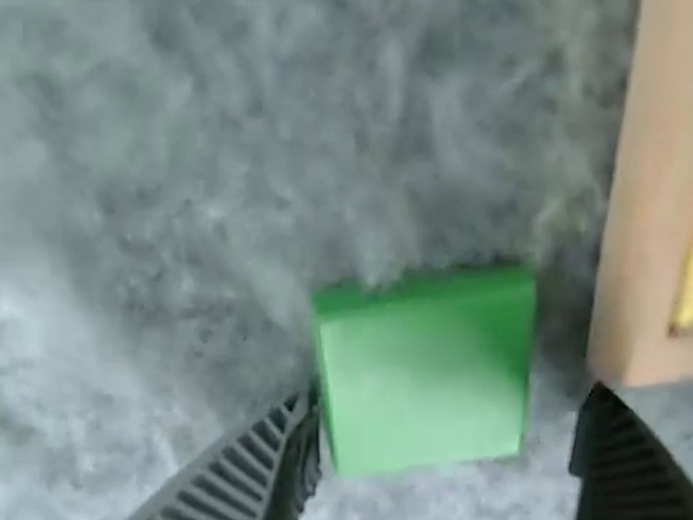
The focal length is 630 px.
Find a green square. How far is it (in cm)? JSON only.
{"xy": [424, 360], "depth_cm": 10.4}
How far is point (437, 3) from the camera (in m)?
0.086
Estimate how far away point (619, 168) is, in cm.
9.9
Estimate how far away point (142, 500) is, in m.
0.124
